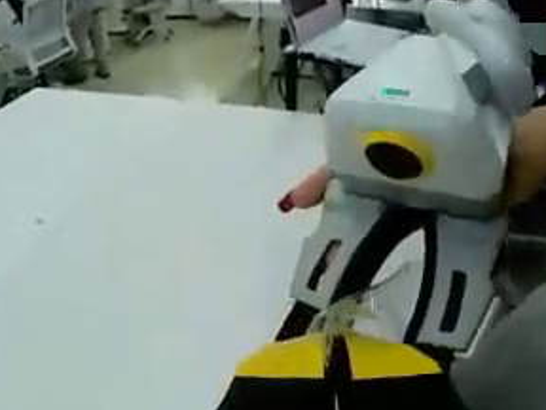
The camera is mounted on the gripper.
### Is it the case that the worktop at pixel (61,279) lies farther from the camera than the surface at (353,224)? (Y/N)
Y

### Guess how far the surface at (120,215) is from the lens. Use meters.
0.593 meters

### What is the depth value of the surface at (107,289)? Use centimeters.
47.5 centimeters

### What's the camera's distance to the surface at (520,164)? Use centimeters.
19.3 centimeters

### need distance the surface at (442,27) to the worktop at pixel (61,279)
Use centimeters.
52.7 centimeters

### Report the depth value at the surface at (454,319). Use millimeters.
149 millimeters

